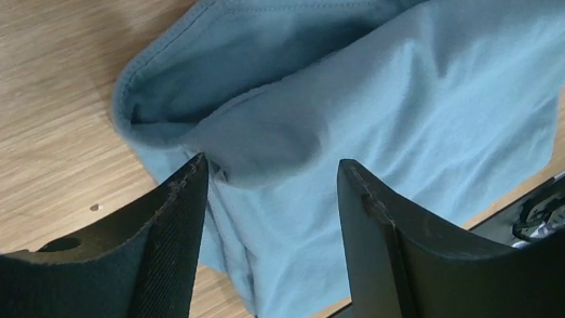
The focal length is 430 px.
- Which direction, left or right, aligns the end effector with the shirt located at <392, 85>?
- right
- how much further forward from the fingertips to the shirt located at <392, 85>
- 3.8 cm
